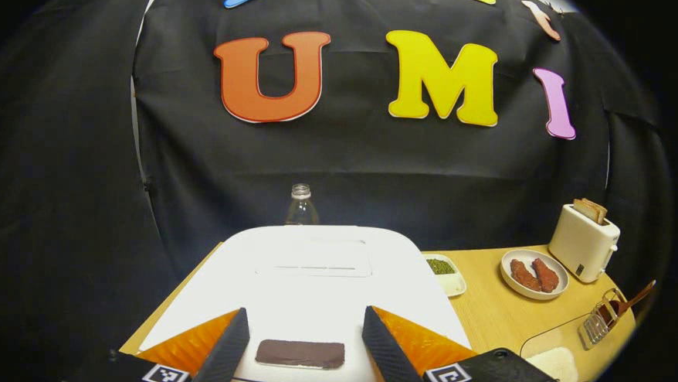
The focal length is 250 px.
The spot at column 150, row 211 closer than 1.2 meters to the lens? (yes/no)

yes

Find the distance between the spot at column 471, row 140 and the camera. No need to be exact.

approximately 0.59 meters

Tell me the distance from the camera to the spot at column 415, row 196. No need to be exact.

approximately 0.63 meters

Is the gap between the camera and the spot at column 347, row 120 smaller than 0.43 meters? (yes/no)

no

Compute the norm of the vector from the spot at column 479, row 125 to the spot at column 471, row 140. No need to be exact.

approximately 0.06 meters

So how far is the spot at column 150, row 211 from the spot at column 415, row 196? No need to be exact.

approximately 0.76 meters

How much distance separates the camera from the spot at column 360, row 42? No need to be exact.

approximately 0.52 meters

